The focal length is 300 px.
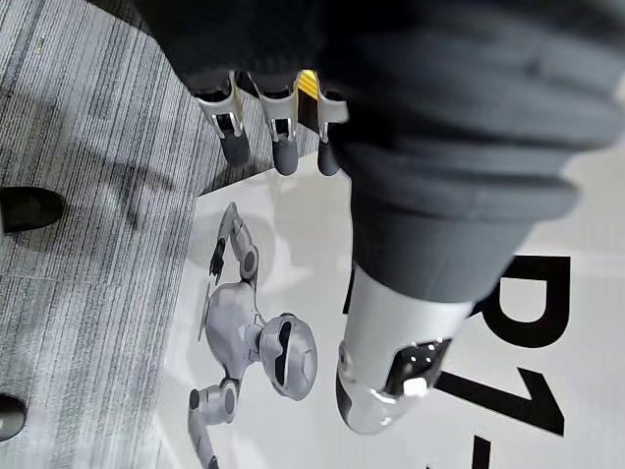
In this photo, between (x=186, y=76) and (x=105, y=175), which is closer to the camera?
(x=186, y=76)

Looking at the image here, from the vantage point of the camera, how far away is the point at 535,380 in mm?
131

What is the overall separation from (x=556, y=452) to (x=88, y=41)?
806 millimetres

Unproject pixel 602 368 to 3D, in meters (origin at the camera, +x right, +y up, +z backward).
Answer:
(0.119, -0.055, -0.114)

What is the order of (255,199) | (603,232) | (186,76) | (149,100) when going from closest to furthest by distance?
(186,76)
(603,232)
(255,199)
(149,100)

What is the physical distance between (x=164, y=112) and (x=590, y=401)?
735 mm

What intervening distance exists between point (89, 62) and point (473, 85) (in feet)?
2.382

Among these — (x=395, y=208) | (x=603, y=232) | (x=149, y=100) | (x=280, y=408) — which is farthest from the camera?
(x=149, y=100)

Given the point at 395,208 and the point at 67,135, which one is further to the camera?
the point at 67,135

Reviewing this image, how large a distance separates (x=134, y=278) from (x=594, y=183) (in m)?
0.629

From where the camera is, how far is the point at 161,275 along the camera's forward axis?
0.576 meters

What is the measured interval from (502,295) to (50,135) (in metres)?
0.672

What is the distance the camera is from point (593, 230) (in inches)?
5.00

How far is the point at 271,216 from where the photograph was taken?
1.143 ft

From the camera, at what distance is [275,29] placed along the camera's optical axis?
0.201 feet

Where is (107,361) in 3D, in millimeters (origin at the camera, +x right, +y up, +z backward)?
(-361, -223, -519)

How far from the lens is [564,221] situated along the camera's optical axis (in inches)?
5.32

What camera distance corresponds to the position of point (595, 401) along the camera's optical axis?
0.372ft

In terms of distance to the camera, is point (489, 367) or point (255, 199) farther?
point (255, 199)

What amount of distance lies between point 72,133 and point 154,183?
145 millimetres

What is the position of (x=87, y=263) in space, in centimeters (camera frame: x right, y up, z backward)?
(-38.5, -4.9, -51.2)

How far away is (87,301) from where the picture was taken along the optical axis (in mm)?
510

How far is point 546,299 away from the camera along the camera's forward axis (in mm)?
135
